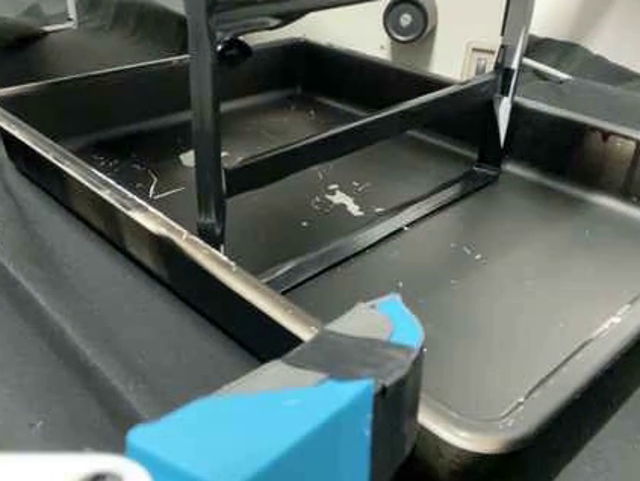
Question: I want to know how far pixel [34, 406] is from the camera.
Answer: 25 centimeters or so.

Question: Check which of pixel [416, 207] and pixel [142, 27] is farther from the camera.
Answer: pixel [142, 27]

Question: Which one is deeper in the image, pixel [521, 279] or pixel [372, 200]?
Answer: It's pixel [372, 200].

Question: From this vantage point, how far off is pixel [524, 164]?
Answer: The depth is 46 centimeters.

